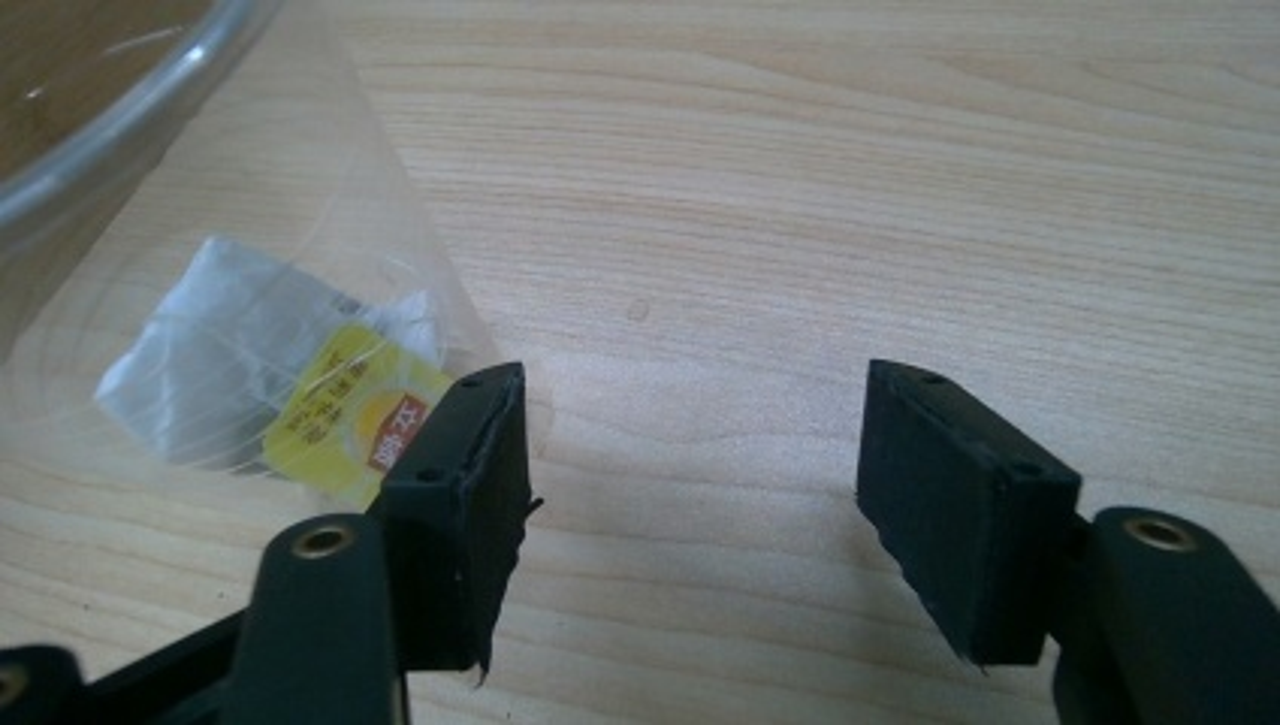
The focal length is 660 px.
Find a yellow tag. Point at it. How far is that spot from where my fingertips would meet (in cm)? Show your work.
Where the fingertips would meet: at (690, 400), depth ≈ 11.2 cm
Yellow tag: at (366, 394), depth ≈ 11.5 cm
Ahead = object depth - fingertip depth = 11.5 - 11.2 = 0.3 cm
Right of the fingertips ≈ -5.7 cm
Down from the fingertips ≈ -0.1 cm
Straight-line distance = √(ahead² + right² + down²) = √(0.3² + (-5.7)² + (-0.1)²) = 5.7 cm
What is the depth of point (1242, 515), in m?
0.106
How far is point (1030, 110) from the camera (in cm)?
15.3
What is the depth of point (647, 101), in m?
0.176
